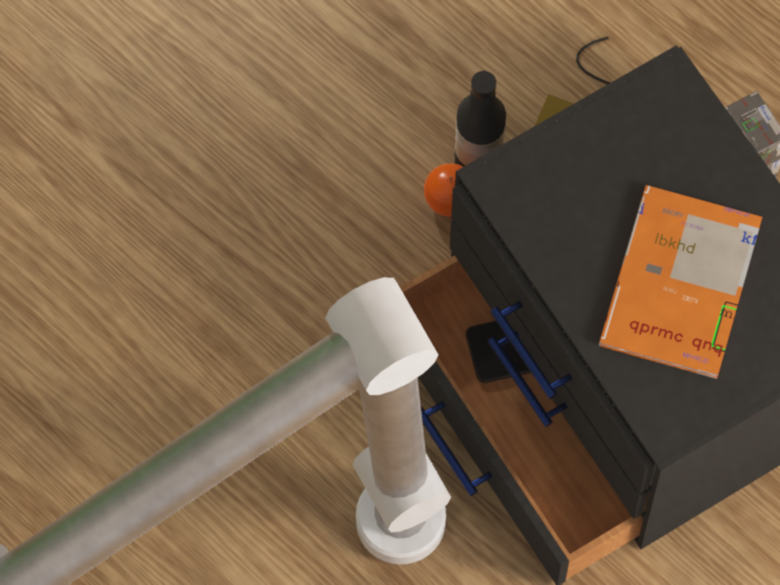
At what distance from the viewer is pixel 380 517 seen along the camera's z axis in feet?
12.672

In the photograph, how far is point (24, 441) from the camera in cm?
397.8

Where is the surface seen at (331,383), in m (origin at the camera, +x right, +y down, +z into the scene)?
(-0.059, 0.092, 3.300)

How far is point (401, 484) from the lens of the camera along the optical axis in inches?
145.69

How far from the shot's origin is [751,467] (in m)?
3.894

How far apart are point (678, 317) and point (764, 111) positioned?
1.159 ft

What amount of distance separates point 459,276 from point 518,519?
0.326 meters

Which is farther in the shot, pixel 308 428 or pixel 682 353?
pixel 308 428

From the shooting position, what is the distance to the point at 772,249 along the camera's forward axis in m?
3.749

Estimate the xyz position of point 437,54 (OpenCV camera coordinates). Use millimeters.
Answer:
(60, -303, 4170)

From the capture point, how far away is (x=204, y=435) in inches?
130.98

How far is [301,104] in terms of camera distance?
4.144 m

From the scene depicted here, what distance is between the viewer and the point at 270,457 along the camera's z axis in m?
3.972

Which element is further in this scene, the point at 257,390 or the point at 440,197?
the point at 440,197

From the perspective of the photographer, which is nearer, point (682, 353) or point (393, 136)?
point (682, 353)

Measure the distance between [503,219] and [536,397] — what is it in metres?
0.315

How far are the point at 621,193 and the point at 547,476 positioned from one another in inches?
15.26
